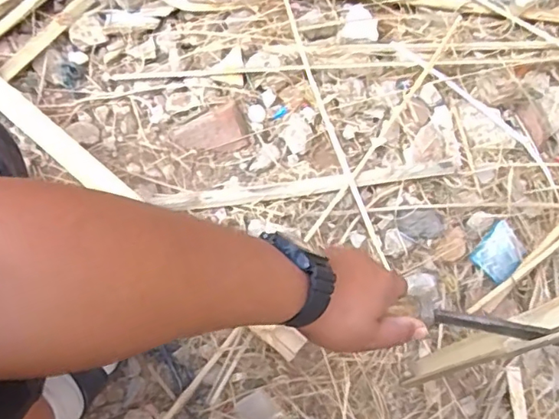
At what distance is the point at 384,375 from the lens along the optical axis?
66.8 cm

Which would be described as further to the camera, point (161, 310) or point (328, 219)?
point (328, 219)

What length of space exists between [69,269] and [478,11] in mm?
749

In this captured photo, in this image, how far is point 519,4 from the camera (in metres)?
0.82

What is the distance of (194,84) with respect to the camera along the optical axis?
2.514 ft

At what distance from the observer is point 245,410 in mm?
641

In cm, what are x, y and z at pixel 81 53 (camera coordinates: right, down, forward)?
(-29.1, -23.0, 79.5)

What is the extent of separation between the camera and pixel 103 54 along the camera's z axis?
2.634 ft

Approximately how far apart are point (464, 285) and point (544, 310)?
0.22m

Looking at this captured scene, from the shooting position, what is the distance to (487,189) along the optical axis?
0.73 meters

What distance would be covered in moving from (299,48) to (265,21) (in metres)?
0.07

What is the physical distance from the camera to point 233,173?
748 millimetres

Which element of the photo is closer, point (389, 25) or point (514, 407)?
point (514, 407)

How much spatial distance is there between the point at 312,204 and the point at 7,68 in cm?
47.0

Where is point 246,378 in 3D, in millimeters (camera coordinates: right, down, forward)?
(-40, 202, 649)

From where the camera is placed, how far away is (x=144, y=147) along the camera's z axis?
0.75 metres

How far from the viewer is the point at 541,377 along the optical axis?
65.9cm

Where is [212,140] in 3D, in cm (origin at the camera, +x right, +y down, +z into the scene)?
(-9.3, -9.6, 74.8)

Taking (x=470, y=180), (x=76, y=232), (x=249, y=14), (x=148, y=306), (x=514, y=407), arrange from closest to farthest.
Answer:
(x=76, y=232), (x=148, y=306), (x=514, y=407), (x=470, y=180), (x=249, y=14)

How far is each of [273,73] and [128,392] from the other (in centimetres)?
46.4

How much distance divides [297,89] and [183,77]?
0.16 m

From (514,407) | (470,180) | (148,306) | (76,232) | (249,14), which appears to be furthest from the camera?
(249,14)

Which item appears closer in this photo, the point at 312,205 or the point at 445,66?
the point at 312,205
